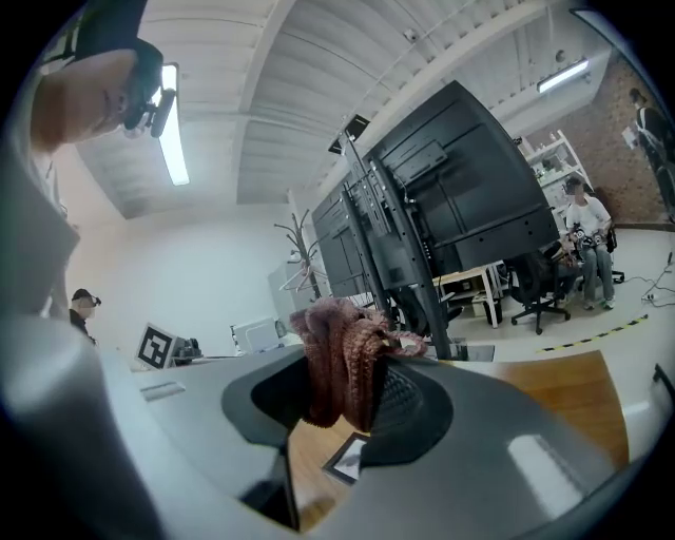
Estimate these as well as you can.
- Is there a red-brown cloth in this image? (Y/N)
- Y
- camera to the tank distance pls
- can't see any tank
